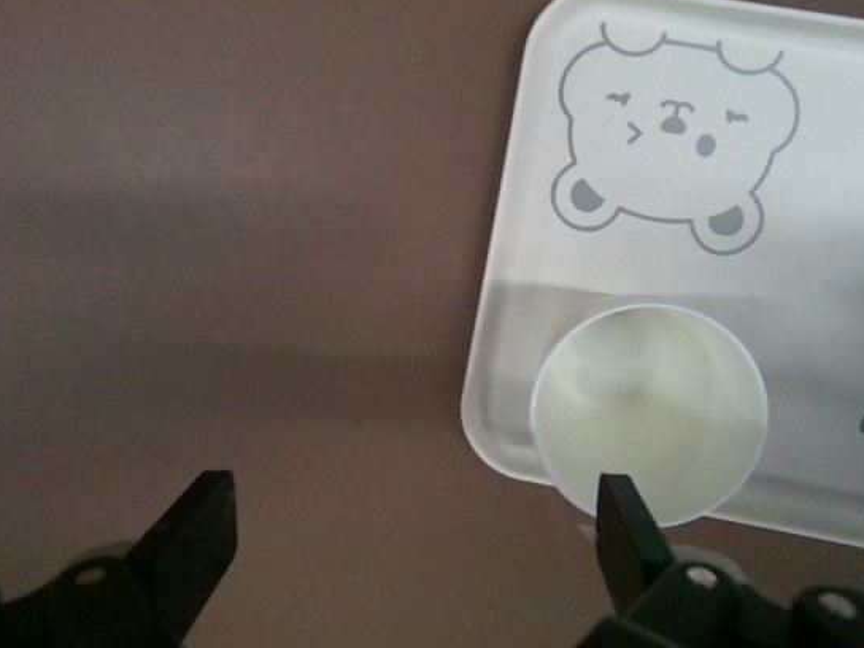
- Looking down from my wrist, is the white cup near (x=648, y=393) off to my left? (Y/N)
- N
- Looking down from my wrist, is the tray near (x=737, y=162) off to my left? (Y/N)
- N
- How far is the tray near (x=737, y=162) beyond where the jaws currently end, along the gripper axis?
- approx. 11.4 cm
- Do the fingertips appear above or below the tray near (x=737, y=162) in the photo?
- below
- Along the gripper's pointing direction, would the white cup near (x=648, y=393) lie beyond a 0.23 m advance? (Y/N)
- N
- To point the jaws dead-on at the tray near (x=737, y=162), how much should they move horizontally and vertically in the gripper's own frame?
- right 13.4 cm / up 10.1 cm
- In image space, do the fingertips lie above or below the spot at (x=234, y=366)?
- below
